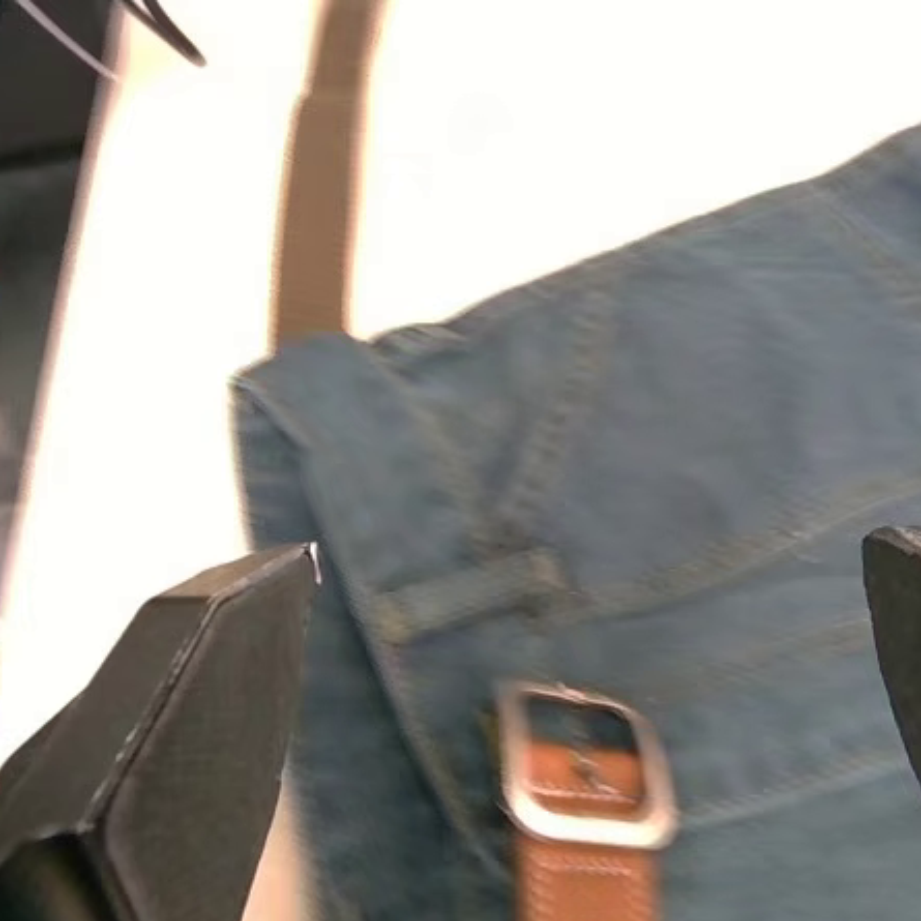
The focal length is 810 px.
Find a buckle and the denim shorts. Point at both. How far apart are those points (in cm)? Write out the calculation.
Buckle: at (650, 828), depth ≈ 19.0 cm
Denim shorts: at (609, 481), depth ≈ 26.1 cm
Offset across the image ≈ 8.3 cm
Depth offset = 26.1 - 19.0 = 7.1 cm
Straight-line distance = √(offset across the image² + depth offset²) = √(8.3² + 7.1²) = 10.9 cm
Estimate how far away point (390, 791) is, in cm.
21.1
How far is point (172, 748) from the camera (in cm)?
6.5
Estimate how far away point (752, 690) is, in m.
0.224
